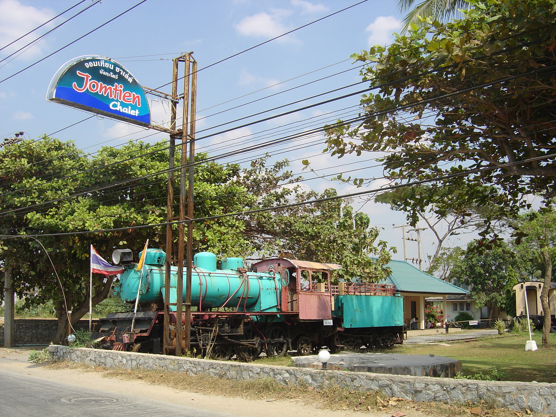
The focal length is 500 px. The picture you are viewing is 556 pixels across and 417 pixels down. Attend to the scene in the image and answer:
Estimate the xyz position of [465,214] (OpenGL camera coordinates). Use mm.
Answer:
(4543, -139, -12125)

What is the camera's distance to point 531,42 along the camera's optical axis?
26.6ft

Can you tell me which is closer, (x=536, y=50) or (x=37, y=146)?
(x=536, y=50)

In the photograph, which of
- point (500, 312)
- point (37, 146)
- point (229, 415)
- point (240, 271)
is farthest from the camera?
point (500, 312)

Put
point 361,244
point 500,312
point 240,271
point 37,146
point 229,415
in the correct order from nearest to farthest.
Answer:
point 229,415, point 240,271, point 37,146, point 361,244, point 500,312

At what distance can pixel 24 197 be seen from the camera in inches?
723

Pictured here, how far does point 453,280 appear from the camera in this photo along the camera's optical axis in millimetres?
47000

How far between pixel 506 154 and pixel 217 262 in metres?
11.5

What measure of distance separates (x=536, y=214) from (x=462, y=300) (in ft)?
99.3

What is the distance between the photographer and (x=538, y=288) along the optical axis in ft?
92.8

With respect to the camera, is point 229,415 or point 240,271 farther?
point 240,271

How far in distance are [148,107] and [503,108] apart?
8.93 meters

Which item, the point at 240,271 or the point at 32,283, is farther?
the point at 32,283

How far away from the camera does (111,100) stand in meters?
12.8

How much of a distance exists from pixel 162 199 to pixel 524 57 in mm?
14037

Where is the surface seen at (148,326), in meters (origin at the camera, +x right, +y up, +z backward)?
(-3.69, -3.34, -14.25)

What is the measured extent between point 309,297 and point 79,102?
10023 millimetres

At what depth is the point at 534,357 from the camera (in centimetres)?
1571

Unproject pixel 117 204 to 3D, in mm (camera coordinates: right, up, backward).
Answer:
(-5878, 134, -18375)

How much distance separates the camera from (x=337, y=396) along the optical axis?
28.1ft

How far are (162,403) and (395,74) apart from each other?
7543 mm

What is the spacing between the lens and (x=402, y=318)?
22.0m

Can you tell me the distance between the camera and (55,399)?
9.09 m
